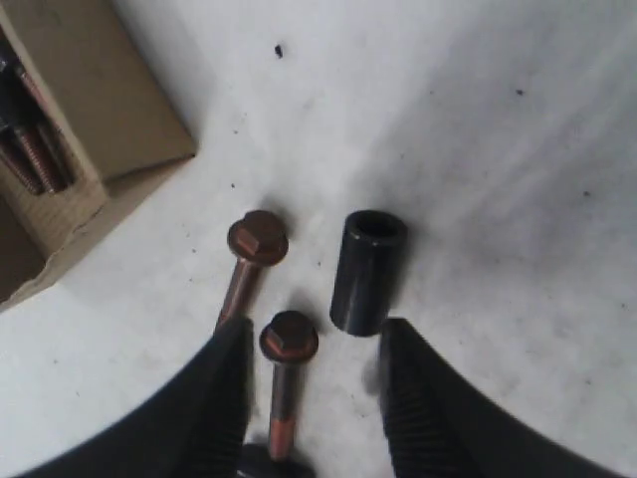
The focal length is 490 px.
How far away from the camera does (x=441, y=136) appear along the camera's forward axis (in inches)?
5.05

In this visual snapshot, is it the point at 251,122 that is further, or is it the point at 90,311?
the point at 90,311

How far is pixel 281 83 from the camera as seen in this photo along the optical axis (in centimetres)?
14.9

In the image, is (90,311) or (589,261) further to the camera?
(90,311)

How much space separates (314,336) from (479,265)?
6.5 cm

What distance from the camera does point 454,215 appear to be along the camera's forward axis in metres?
0.133

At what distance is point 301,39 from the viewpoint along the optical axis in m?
0.140

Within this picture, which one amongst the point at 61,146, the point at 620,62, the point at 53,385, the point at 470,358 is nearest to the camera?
the point at 620,62

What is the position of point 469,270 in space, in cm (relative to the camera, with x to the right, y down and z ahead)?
(4.1, 1.4, 13.7)

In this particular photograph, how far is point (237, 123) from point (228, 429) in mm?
101

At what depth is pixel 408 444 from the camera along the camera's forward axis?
9.2cm

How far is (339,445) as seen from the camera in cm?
18.9

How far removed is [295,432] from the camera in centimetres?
20.1

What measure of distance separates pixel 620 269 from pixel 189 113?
13.8 cm

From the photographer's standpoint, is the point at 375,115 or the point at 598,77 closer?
the point at 598,77

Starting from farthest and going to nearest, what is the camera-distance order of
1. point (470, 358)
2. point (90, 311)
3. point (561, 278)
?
point (90, 311) > point (470, 358) > point (561, 278)

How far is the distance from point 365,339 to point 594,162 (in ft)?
0.289

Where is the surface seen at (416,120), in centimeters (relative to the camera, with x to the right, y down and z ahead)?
(2.5, -2.6, 13.0)

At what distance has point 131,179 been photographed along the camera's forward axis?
15.3 cm

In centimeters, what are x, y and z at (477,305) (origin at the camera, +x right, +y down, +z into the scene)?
(4.4, 2.5, 13.9)

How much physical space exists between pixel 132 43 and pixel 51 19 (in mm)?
29

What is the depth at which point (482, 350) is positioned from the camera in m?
0.143

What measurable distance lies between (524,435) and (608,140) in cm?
7.0
